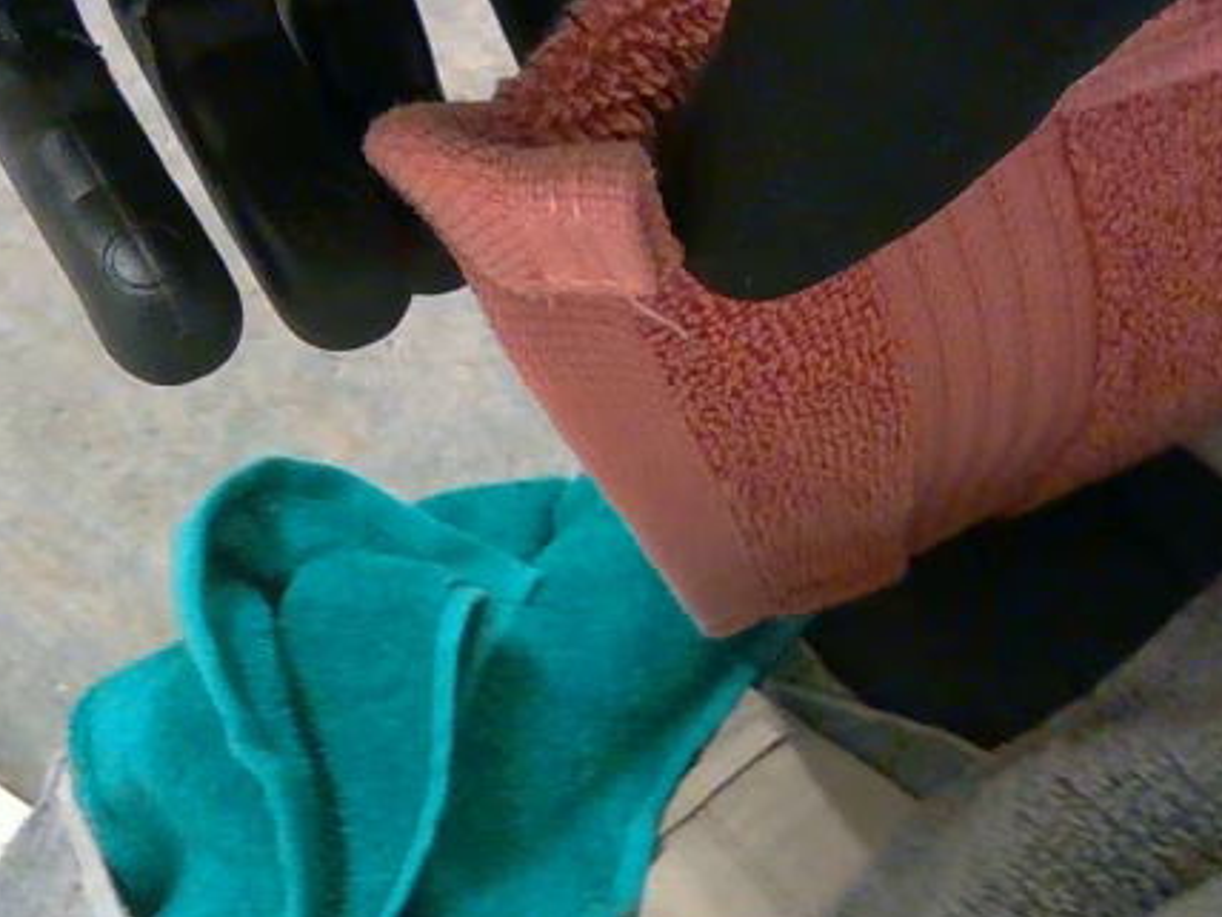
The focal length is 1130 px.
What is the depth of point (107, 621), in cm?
60.6
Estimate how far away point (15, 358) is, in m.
0.588
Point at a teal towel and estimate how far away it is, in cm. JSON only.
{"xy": [372, 798], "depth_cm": 27.6}
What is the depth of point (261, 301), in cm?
60.2
